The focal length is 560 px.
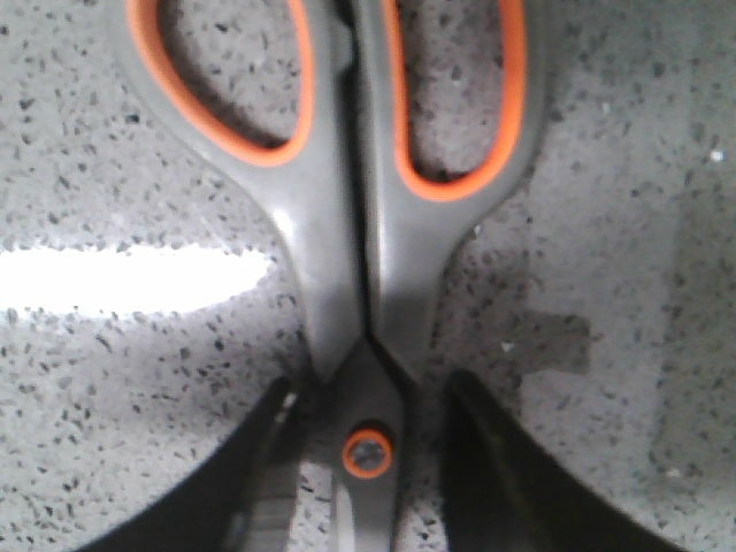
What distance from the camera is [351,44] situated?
104 millimetres

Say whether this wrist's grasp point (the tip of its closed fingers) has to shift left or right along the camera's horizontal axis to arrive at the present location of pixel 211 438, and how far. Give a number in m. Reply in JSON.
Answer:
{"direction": "left", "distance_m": 0.036}

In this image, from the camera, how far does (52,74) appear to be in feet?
0.362

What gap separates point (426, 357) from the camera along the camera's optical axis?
11.5 cm

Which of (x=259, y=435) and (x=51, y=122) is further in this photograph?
(x=51, y=122)

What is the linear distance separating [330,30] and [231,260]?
0.163 feet

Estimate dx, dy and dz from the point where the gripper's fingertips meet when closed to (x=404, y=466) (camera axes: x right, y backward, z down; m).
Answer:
(0.007, -0.011, 0.014)

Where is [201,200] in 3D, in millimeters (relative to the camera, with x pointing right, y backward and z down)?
(-35, -116, -13)

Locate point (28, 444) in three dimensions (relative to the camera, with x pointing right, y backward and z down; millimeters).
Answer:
(-76, -125, 40)

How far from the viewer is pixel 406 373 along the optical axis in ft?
0.382

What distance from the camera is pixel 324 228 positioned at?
0.108 metres

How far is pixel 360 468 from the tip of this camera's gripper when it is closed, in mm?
12

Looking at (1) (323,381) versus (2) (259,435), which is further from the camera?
(1) (323,381)

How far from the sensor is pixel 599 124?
114 mm

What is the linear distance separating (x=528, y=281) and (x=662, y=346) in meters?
0.033

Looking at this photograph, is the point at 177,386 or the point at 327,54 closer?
the point at 327,54

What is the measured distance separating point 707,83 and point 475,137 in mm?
47

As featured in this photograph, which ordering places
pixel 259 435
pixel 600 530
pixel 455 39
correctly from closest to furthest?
pixel 600 530 < pixel 259 435 < pixel 455 39

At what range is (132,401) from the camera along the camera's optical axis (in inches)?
4.86

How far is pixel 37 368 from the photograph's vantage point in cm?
12.2

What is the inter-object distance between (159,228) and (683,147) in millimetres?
108

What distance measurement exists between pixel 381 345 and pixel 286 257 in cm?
2.6

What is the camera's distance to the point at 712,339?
0.123 m

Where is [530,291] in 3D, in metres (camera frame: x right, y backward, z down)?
(0.034, -0.121, 0.006)

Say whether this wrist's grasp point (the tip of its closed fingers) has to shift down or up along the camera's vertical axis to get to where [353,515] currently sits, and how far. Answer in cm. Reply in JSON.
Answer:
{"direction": "down", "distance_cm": 2.4}

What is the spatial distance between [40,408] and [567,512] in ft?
0.359

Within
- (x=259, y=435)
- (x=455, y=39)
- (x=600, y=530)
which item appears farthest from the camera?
(x=455, y=39)
